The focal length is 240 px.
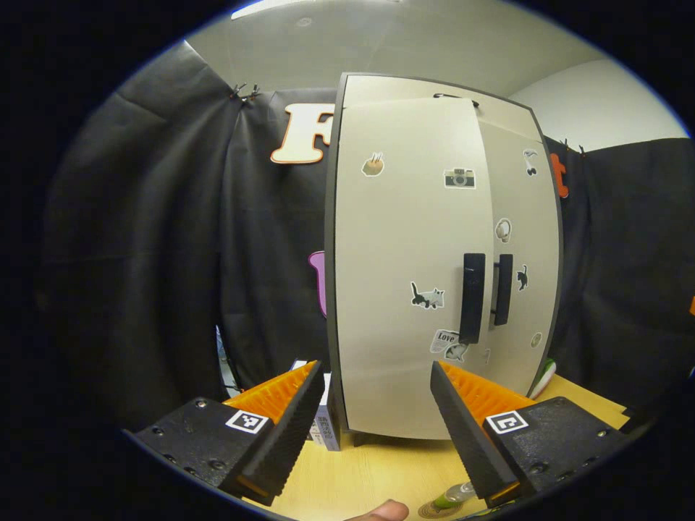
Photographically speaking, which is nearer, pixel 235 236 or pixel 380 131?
pixel 380 131

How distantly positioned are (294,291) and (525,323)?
2.236 feet

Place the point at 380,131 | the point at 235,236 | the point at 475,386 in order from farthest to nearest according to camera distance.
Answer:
the point at 235,236
the point at 380,131
the point at 475,386

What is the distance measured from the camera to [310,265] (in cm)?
76.1

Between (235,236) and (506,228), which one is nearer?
(506,228)

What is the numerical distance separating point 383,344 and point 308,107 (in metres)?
0.925

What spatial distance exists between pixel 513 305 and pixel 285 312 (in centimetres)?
68.4

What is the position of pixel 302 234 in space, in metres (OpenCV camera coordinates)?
(-0.151, -0.098, 0.752)

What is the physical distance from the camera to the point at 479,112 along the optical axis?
367 millimetres

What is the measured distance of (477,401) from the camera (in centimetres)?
8.0

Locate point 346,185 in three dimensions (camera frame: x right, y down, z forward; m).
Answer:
(-0.005, -0.144, 0.375)

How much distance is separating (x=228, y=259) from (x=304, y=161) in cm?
44.6

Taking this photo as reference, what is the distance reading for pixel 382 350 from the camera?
369mm

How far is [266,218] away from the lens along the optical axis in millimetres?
741

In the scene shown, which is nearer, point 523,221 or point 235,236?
point 523,221

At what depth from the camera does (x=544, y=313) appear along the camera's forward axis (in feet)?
1.184

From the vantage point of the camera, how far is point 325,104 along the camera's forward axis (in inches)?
27.68

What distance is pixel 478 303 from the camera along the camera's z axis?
0.829 ft

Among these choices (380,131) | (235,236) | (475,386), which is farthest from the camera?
(235,236)

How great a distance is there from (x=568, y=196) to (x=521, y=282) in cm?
89.4

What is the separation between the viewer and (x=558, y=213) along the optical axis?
352 millimetres

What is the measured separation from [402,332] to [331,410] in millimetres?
310

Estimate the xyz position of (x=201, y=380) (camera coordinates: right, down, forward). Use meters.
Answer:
(-0.469, 0.409, 0.516)
